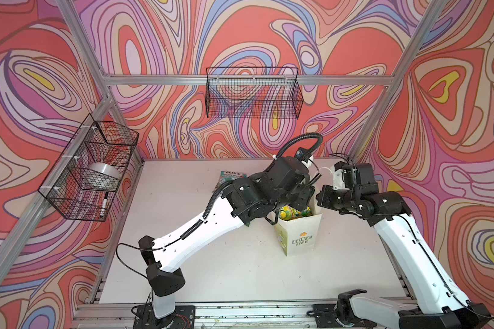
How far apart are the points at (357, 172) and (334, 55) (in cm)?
59.0
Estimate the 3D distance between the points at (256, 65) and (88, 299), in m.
1.120
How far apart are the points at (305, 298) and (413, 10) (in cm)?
108.1
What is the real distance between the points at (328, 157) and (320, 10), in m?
0.738
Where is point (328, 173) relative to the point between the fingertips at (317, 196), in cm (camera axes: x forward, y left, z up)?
-6.3, -1.2, 7.8
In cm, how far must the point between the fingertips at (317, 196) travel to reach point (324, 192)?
11.1
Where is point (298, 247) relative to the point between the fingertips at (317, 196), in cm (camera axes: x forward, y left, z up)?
6.2, 4.7, -19.2
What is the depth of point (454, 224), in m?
0.677
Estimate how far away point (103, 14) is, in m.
0.761
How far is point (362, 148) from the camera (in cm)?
119.4
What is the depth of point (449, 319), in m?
0.367
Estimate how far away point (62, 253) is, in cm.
71.5
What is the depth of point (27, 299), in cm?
58.8
